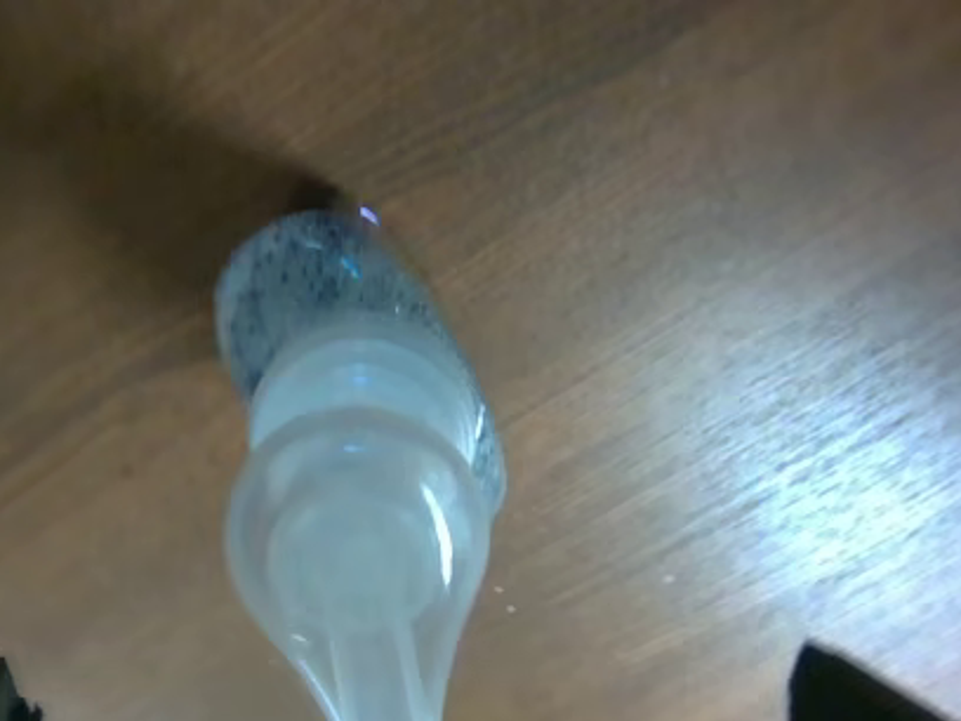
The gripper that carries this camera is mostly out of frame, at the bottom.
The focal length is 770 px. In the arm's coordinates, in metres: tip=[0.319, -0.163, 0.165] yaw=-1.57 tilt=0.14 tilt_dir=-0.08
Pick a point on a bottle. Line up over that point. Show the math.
Bottle: at (373, 474)
Where the gripper would land: (373, 634)
Error right in the picture ≈ 0.000 m
Error up in the picture ≈ 0.022 m
Picture right, in the arm's axes = (cos(yaw), sin(yaw)) = (cos(-1.57), sin(-1.57)) = (0.001, -1.000)
Picture up, in the arm's axes = (-sin(yaw), cos(yaw)) = (1.000, 0.001)
Move = error right · picture right + error up · picture up = 0.000 · (0.001, -1.000) + 0.022 · (1.000, 0.001) = (0.022, 0.000) m
Goal = tip + move = (0.319, -0.163) + (0.022, 0.000) = (0.341, -0.163) m
Length of the move = √(0.022² + 0.000²) = 0.022 m
Lined up to begin with (within 0.02 m)? 0.022 ≥ 0.02, so no
